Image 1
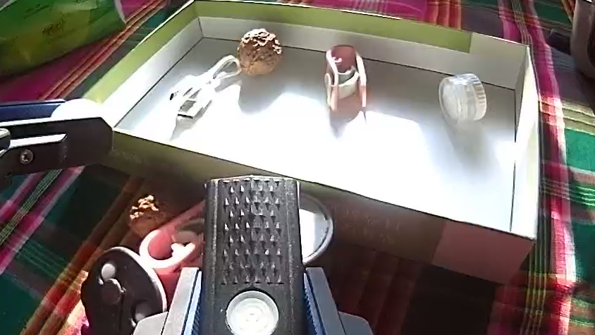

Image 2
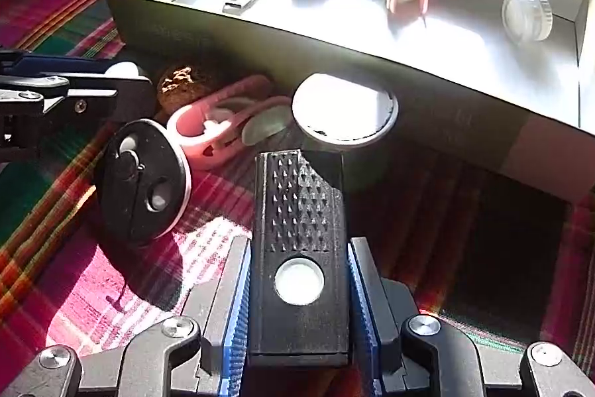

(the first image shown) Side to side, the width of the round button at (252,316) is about 13mm.
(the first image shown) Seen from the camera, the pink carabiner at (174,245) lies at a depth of 187mm.
